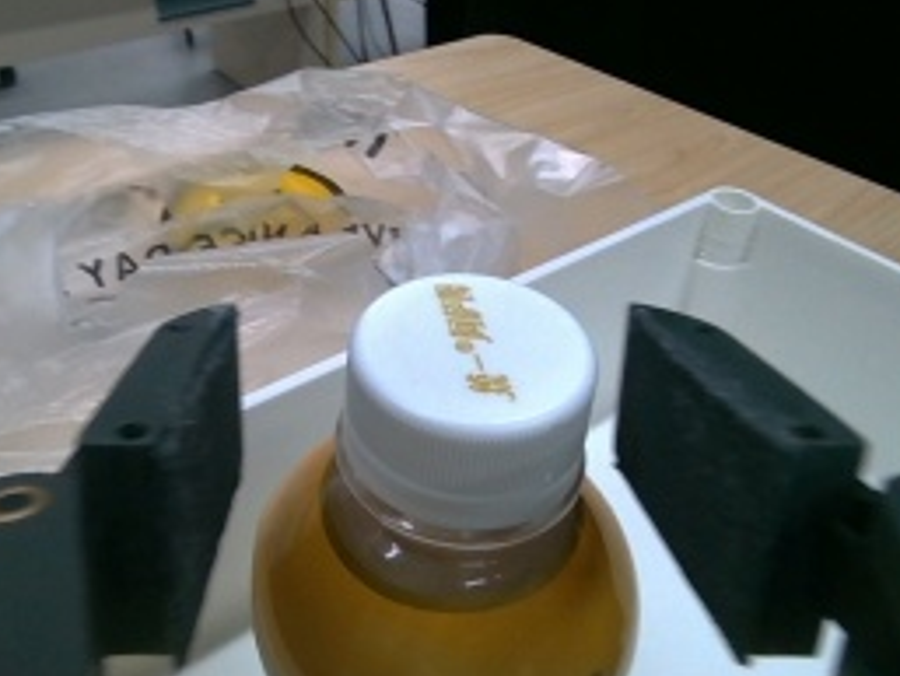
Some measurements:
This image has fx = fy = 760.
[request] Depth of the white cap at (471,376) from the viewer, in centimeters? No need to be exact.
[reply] 7
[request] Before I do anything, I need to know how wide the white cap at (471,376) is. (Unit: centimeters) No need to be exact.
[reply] 2
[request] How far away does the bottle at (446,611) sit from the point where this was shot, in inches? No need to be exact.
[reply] 3
